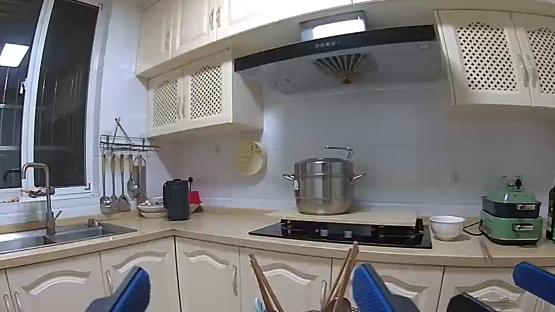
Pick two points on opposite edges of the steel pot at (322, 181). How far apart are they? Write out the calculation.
Real size ≈ 28.7 cm
Edges: (295, 199), (353, 171)
Size in pixels = √((353 - 295)² + (199 - 171)²) = 64 px
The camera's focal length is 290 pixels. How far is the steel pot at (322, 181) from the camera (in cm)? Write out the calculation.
Depth = focal length × real size / size in pixels = 290 × 28.7 / 64 = 130.0 cm
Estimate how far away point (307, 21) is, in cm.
115.8
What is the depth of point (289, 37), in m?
1.321
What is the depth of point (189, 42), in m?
1.491
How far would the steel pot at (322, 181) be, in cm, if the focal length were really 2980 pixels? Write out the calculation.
Depth = focal length × real size / size in pixels = 2980 × 28.7 / 64 = 1336.3 cm
